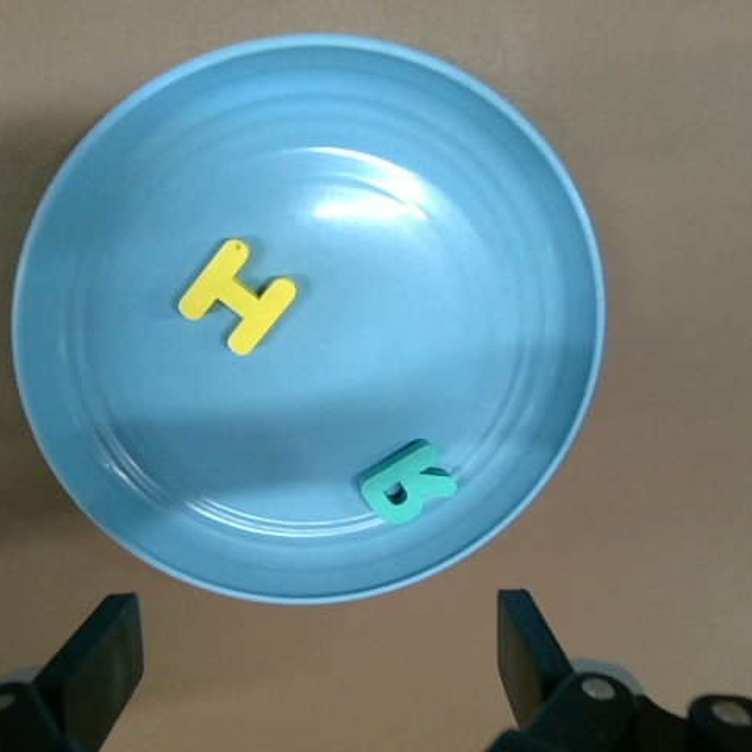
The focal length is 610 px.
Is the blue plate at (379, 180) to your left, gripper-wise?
No
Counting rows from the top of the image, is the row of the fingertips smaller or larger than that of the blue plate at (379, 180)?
The row number is larger for the fingertips.
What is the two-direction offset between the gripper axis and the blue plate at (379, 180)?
The in-plane displacement from the gripper axis to the blue plate at (379, 180) amounts to 0.7 inches to the right and 4.8 inches up.
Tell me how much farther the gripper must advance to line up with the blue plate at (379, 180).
Ignoring sideways offset, the blue plate at (379, 180) is ahead of the fingertips along the gripper's pointing direction by 2.2 inches.
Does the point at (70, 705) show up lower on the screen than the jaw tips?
Yes.
